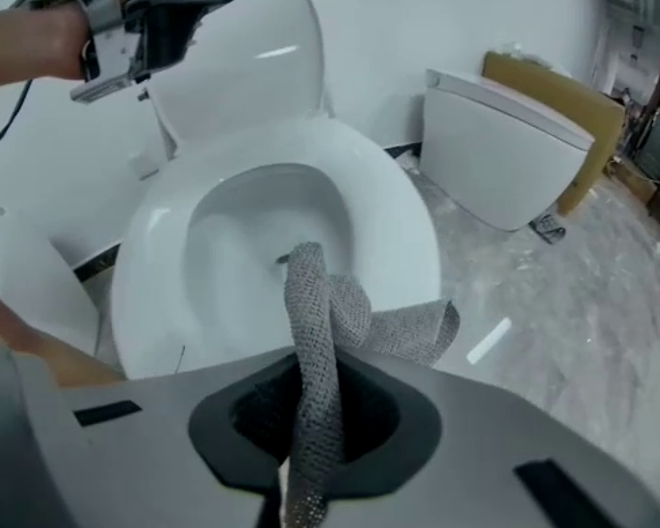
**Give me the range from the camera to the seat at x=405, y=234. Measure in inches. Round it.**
Estimated at 7 inches.

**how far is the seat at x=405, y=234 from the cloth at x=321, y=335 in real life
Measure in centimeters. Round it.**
Straight line: 12 centimeters.

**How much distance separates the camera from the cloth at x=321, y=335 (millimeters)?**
92 millimeters or so.

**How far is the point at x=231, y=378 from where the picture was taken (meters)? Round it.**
About 0.07 meters.

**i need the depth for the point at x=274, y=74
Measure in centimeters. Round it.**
About 30 centimeters from the camera.

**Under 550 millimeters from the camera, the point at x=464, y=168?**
no

